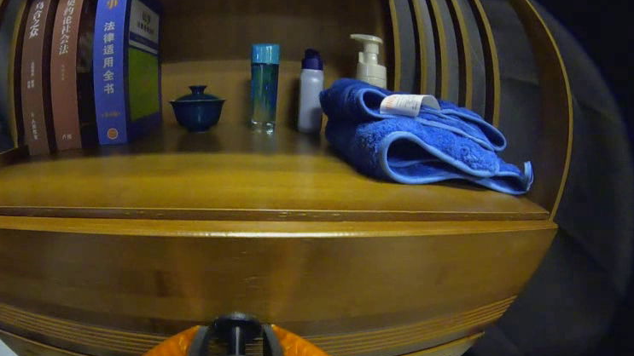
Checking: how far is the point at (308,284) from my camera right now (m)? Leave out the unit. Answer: 0.118
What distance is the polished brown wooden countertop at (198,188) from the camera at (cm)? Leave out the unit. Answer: 13.3
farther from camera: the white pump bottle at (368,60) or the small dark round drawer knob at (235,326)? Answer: white pump bottle
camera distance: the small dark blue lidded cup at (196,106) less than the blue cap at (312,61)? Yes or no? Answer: yes
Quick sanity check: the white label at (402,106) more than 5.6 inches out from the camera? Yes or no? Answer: yes
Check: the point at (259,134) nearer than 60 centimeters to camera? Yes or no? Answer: yes
